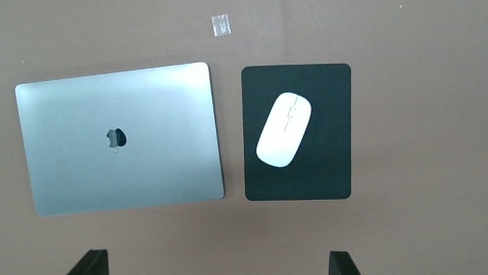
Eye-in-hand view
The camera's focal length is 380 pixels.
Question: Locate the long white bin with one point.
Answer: I can't spot any long white bin.

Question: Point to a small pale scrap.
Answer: column 221, row 25

